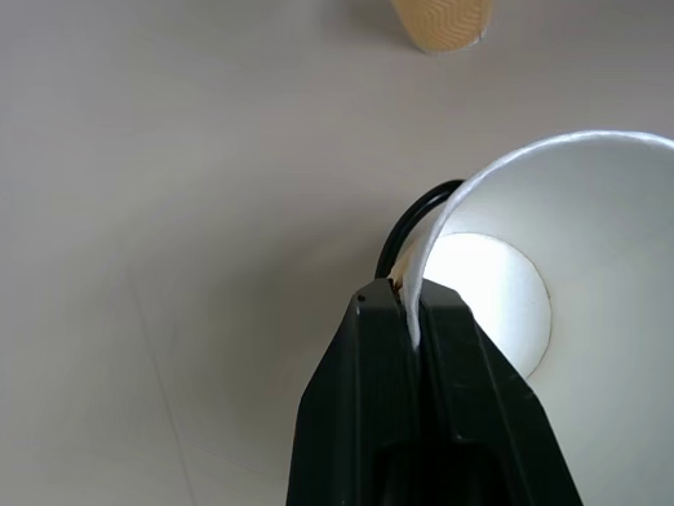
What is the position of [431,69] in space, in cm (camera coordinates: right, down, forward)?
(5.9, -11.5, 31.6)

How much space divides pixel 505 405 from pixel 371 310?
0.02 metres

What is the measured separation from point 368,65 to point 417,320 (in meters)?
0.29

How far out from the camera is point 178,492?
1.004 ft

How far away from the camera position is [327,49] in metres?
0.34

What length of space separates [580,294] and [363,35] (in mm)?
256

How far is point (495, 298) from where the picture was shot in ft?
0.50

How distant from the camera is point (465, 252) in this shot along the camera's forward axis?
0.15 m

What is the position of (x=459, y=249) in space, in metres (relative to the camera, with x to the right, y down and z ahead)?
(0.036, -0.001, 0.150)

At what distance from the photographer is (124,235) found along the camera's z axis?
36.3 cm

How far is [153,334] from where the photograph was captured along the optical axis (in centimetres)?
33.7

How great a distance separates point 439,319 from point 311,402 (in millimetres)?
22

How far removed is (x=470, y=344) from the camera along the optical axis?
69mm

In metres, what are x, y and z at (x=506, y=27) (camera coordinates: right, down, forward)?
(0.104, -0.138, 0.307)

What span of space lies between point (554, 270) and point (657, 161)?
0.07 m

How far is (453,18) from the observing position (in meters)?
0.28

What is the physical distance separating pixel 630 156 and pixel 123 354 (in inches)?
13.17

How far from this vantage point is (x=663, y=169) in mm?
77
